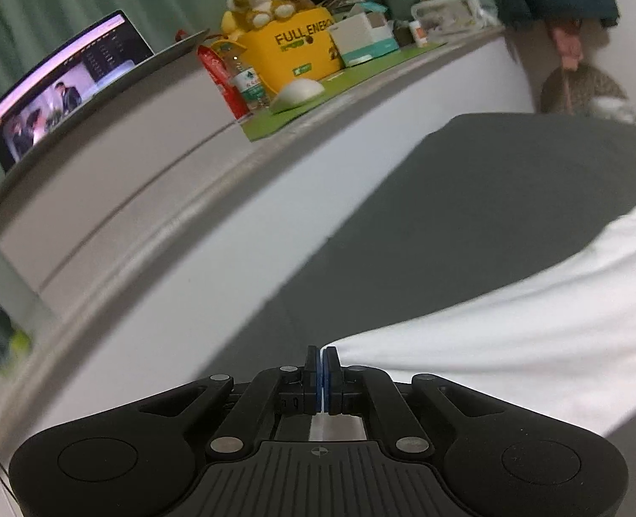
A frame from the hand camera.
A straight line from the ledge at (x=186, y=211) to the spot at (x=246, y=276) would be 118 millimeters long.
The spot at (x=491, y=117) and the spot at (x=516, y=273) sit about 434 millimeters from each other.
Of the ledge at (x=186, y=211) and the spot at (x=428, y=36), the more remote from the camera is the spot at (x=428, y=36).
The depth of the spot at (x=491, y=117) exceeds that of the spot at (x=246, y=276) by 138 millimeters.
